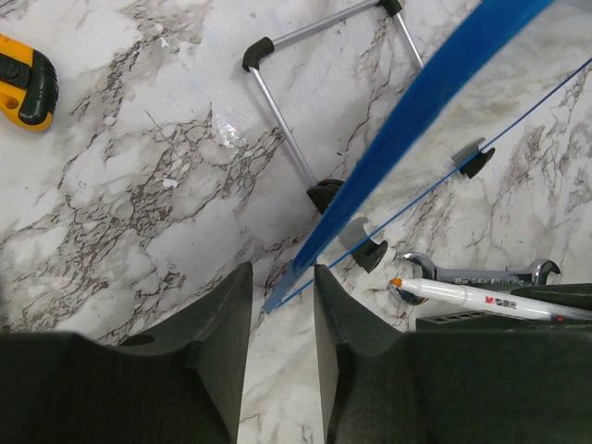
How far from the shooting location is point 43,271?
187 mm

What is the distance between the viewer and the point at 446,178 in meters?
0.32

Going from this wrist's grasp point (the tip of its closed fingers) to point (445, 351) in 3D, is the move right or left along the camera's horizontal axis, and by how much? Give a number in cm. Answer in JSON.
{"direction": "right", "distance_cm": 2.0}

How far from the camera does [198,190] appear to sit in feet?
0.74

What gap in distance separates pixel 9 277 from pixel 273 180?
15.6 cm

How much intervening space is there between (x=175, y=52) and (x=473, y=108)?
270 mm

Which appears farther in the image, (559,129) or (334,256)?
(559,129)

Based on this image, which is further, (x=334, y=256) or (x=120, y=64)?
(x=334, y=256)

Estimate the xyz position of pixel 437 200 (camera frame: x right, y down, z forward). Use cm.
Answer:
(12.1, -2.3, 31.5)

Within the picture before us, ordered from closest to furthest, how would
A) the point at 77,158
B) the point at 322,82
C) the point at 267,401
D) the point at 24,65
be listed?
the point at 24,65 → the point at 77,158 → the point at 267,401 → the point at 322,82

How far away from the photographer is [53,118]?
0.19m

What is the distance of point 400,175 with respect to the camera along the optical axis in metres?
0.30

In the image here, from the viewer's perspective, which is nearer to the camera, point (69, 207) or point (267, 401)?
point (69, 207)

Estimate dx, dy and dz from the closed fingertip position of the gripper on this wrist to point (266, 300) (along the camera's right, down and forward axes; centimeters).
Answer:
(-1.4, 2.9, 8.5)

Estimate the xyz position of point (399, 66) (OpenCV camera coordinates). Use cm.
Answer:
(8.4, -13.5, 30.3)

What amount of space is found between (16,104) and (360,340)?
201mm

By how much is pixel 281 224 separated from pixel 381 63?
160mm

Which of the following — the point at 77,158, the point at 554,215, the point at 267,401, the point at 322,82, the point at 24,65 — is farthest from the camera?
the point at 554,215

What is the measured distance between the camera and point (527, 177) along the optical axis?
14.71 inches

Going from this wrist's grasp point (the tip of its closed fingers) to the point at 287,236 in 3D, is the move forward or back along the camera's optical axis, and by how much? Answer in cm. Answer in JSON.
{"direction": "forward", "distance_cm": 10.1}

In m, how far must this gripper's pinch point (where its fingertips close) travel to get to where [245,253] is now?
0.09

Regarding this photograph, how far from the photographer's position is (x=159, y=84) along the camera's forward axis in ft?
0.71

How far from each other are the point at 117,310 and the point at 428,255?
23.8 cm

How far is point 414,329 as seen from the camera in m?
0.30

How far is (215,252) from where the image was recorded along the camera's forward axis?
8.97 inches

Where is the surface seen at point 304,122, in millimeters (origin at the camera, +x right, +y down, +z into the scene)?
(4, -75, 260)

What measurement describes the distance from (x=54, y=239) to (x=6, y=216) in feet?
0.08
